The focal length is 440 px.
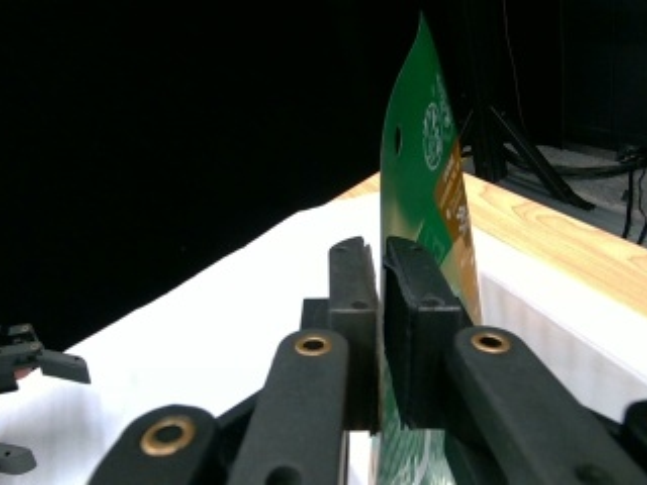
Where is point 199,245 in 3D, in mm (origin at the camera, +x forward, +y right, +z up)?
(1234, -345, -8)

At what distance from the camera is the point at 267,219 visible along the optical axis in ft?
4.309

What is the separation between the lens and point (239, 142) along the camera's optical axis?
1.178 metres

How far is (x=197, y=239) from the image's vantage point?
1.223m

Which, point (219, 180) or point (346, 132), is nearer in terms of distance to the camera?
point (219, 180)

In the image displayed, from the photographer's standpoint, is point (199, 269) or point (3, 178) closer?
point (3, 178)

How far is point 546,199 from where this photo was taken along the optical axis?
1.417 metres

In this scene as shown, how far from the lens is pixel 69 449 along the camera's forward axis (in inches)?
14.69

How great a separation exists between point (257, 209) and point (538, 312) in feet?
3.680

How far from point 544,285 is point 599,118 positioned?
140.2 cm

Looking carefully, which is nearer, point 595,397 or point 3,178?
point 595,397

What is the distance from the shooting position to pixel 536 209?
42.4 centimetres

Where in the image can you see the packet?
(427, 190)

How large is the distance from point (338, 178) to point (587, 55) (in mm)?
874

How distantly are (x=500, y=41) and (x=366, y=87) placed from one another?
444 millimetres

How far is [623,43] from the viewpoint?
1.258m

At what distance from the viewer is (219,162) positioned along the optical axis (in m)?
1.171

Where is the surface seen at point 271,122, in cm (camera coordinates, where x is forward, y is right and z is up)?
(120.3, -14.0, 32.8)
